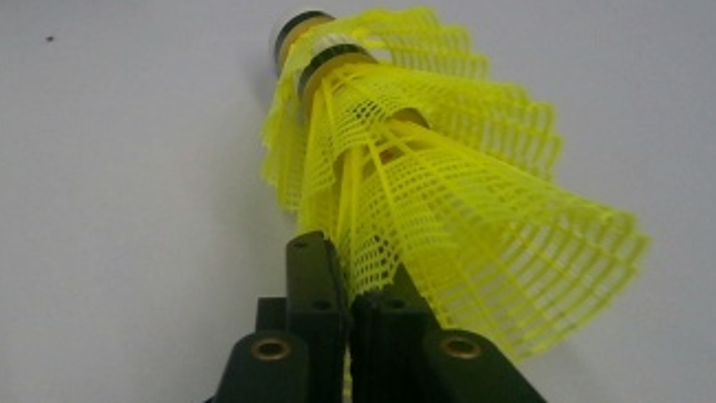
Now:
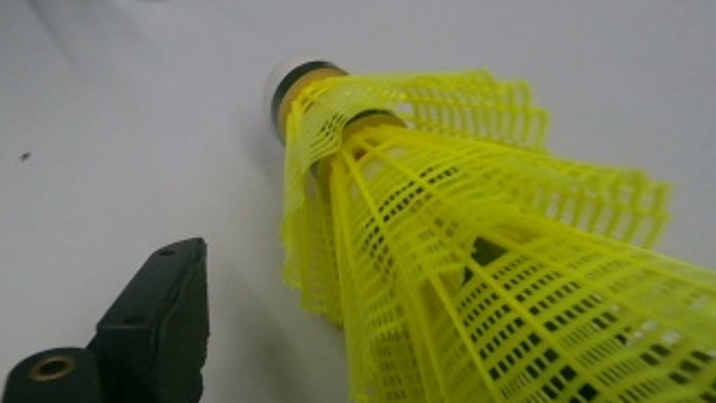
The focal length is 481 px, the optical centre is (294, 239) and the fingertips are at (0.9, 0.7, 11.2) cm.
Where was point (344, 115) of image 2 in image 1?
[323, 47]
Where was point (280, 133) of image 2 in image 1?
[279, 68]
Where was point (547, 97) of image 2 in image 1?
[492, 51]
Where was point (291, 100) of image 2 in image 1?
[291, 41]
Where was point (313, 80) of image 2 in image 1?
[310, 25]
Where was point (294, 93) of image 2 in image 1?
[294, 36]
